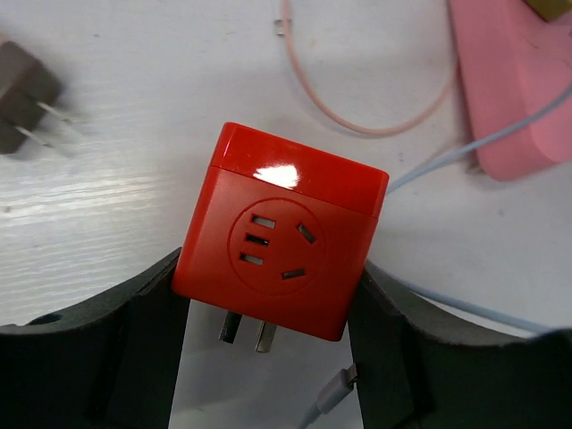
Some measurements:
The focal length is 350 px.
Estimate how far from the lens the pink block at 515,55 is. A rough figure will do. Say it as you would aloud. -> One hundred sixty-nine millimetres
Side of the pink block at 515,55 with respect to the end effector: left or right? -> Right
How far off is the red cube socket adapter at 284,221 from whoever took this picture? A rough figure will do. Say it as you would aloud. -> One hundred eleven millimetres
